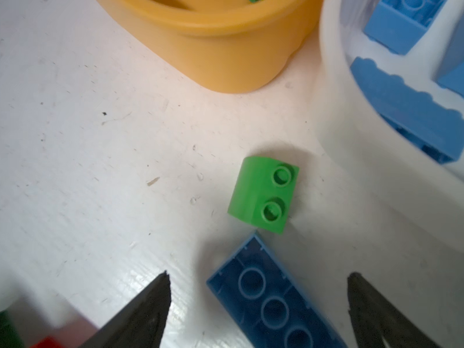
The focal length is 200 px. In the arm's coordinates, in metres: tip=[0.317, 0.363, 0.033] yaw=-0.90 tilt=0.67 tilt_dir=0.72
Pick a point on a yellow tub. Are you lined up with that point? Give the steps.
Yellow tub: pixel (230, 42)
Where the gripper would land if lowered straight down: (257, 281)
Error right in the picture ≈ -0.008 m
Error up in the picture ≈ 0.091 m
Picture right, in the arm's axes = (cos(yaw), sin(yaw)) = (cos(-0.90), sin(-0.90)) = (0.622, -0.783)
Picture up, in the arm's axes = (-sin(yaw), cos(yaw)) = (0.783, 0.622)
Move = error right × picture right + error up × picture up = -0.008 × (0.622, -0.783) + 0.091 × (0.783, 0.622) = (0.066, 0.063) m
Goal = tip + move = (0.317, 0.363) + (0.066, 0.063) = (0.383, 0.426) m
Distance to move = √(0.066² + 0.063²) = 0.091 m
Lined up (within 0.02 m)? 0.091 ≥ 0.02, so no
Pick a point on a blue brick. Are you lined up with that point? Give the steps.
Blue brick: pixel (259, 295)
Where the gripper would land if lowered straight down: (257, 281)
Error right in the picture ≈ 0.002 m
Error up in the picture ≈ -0.005 m
Picture right, in the arm's axes = (cos(yaw), sin(yaw)) = (cos(-0.90), sin(-0.90)) = (0.622, -0.783)
Picture up, in the arm's axes = (-sin(yaw), cos(yaw)) = (0.783, 0.622)
Move = error right × picture right + error up × picture up = 0.002 × (0.622, -0.783) + (-0.005) × (0.783, 0.622) = (-0.003, -0.005) m
Goal = tip + move = (0.317, 0.363) + (-0.003, -0.005) = (0.314, 0.358) m
Distance to move = √((-0.003)² + (-0.005)²) = 0.006 m
Lined up (within 0.02 m)? 0.006 < 0.02, so yes
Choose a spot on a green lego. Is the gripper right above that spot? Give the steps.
Green lego: pixel (267, 179)
Where the gripper would land if lowered straight down: (257, 281)
Error right in the picture ≈ 0.006 m
Error up in the picture ≈ 0.046 m
Picture right, in the arm's axes = (cos(yaw), sin(yaw)) = (cos(-0.90), sin(-0.90)) = (0.622, -0.783)
Picture up, in the arm's axes = (-sin(yaw), cos(yaw)) = (0.783, 0.622)
Move = error right × picture right + error up × picture up = 0.006 × (0.622, -0.783) + 0.046 × (0.783, 0.622) = (0.040, 0.024) m
Goal = tip + move = (0.317, 0.363) + (0.040, 0.024) = (0.357, 0.387) m
Distance to move = √(0.040² + 0.024²) = 0.047 m
Lined up (within 0.02 m)? 0.047 ≥ 0.02, so no
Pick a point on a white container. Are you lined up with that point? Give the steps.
White container: pixel (420, 177)
Where the gripper would land if lowered straight down: (257, 281)
Error right in the picture ≈ 0.051 m
Error up in the picture ≈ 0.040 m
Picture right, in the arm's axes = (cos(yaw), sin(yaw)) = (cos(-0.90), sin(-0.90)) = (0.622, -0.783)
Picture up, in the arm's axes = (-sin(yaw), cos(yaw)) = (0.783, 0.622)
Move = error right × picture right + error up × picture up = 0.051 × (0.622, -0.783) + 0.040 × (0.783, 0.622) = (0.063, -0.015) m
Goal = tip + move = (0.317, 0.363) + (0.063, -0.015) = (0.380, 0.348) m
Distance to move = √(0.063² + (-0.015)²) = 0.065 m
Lined up (within 0.02 m)? 0.065 ≥ 0.02, so no
